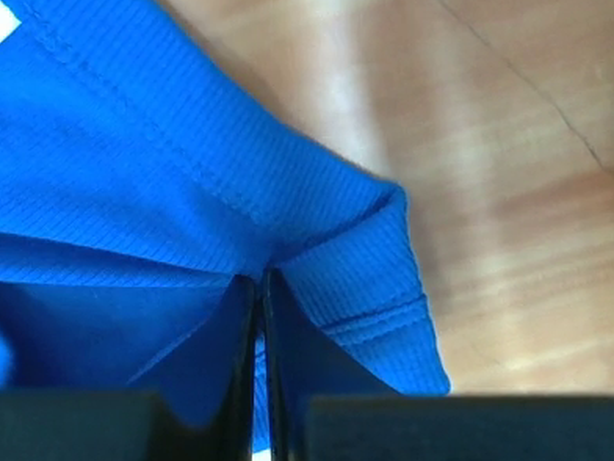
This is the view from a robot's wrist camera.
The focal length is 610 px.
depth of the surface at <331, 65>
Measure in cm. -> 13 cm
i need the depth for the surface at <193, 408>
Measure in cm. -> 7 cm
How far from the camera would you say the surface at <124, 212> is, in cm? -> 13 cm
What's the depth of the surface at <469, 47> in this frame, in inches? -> 5 in
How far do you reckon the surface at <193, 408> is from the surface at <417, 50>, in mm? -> 89 mm
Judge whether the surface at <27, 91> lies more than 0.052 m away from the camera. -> Yes
